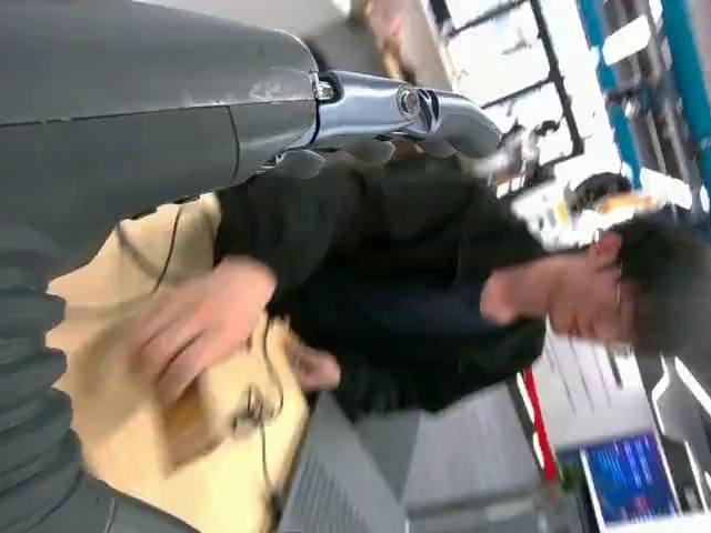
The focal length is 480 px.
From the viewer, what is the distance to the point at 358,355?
82.0 centimetres

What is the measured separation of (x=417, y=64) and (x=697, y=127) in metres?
2.157

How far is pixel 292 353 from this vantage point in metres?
0.672

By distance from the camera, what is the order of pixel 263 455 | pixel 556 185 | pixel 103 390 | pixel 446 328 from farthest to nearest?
1. pixel 556 185
2. pixel 446 328
3. pixel 263 455
4. pixel 103 390

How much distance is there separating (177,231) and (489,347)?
49.4cm

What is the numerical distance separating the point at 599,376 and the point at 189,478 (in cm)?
562.6

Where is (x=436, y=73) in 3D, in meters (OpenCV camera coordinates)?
(0.443, -1.055, 2.578)

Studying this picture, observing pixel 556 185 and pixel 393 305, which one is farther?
pixel 556 185

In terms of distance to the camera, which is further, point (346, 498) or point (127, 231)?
point (346, 498)

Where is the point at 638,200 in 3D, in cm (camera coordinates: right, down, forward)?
(106.5, -25.0, 171.5)

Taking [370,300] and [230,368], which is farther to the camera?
[370,300]

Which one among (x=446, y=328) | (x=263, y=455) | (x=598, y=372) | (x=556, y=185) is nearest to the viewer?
(x=263, y=455)

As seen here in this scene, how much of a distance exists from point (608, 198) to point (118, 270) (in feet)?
5.948

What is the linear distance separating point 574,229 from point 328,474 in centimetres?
155.5

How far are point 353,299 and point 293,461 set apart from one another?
27.8 cm

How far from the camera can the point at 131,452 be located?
38.8cm

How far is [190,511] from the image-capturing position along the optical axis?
16.54 inches

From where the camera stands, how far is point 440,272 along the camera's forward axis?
74.0 cm

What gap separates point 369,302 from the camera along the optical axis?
768 millimetres

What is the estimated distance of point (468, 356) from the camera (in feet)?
2.487

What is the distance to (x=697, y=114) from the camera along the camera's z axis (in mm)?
3165

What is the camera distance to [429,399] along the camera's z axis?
842 mm

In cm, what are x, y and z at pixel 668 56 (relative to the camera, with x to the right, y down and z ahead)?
(217.7, -146.9, 314.5)
